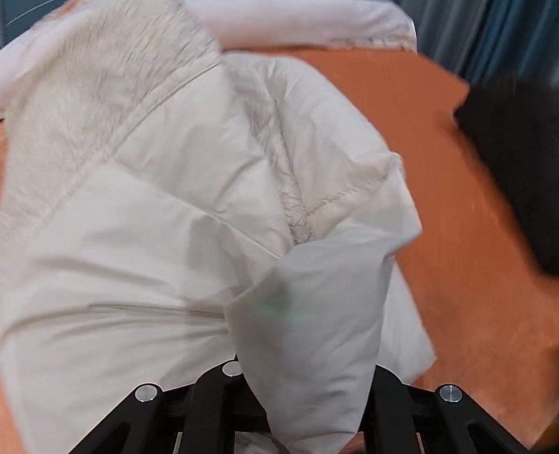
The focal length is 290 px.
So is the surface at (456, 33) further from the camera than 2 m, would you say? Format: JSON
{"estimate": false}
Given 2 m, is the surface at (422, 18) nearer the camera than that? Format: JSON
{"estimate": true}
Estimate the camera's range to the surface at (298, 406). Use meters. Format: JSON
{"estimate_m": 0.061}
Which of the surface at (484, 401) and the surface at (346, 18) is at the front, depth-wise? Format: JSON
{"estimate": "surface at (484, 401)"}
